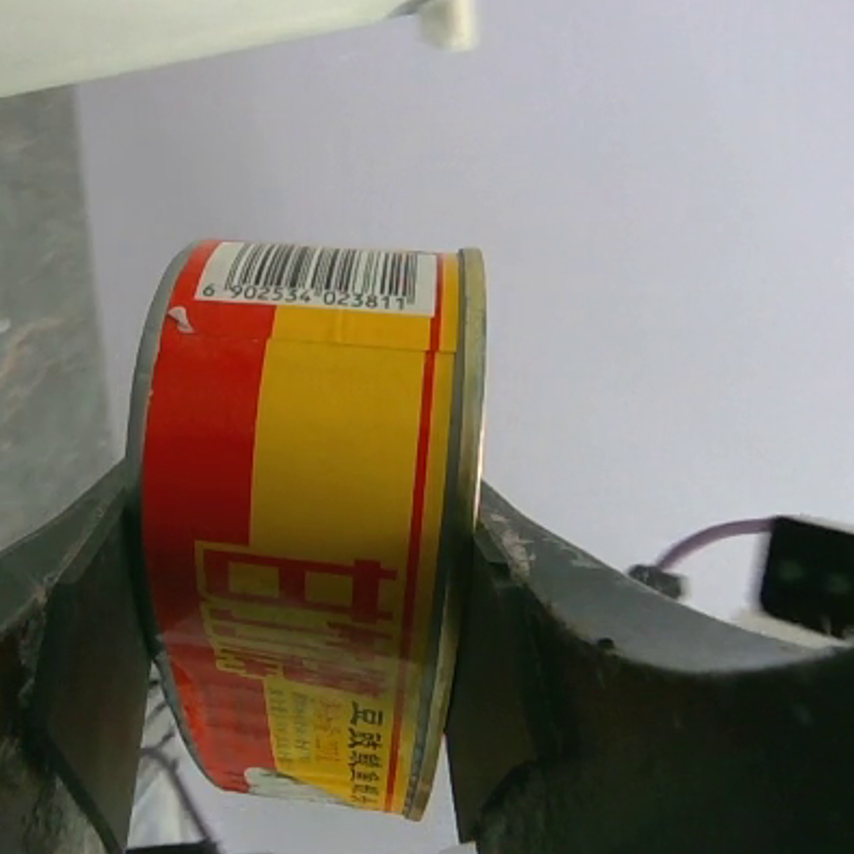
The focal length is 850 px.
> Determine the physical width of the tin located at (308, 409).
1.6 inches
> what depth is the tin located at (308, 409) at
4.0 inches
